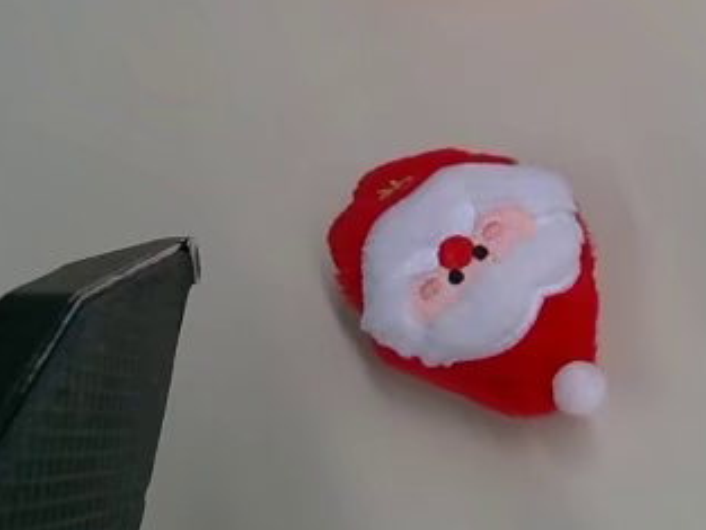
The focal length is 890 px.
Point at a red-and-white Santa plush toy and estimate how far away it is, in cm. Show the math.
Pixel: (461, 251)
Edges: (347, 294), (594, 275)
Size in pixels = √((594 - 347)² + (294 - 275)²) = 248 px
True size ≈ 5.7 cm
Distance = focal length × true size / size in pixels = 890 × 5.7 / 248 = 20.5 cm
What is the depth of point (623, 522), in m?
0.20
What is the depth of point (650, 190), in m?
0.24
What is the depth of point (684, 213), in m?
0.24
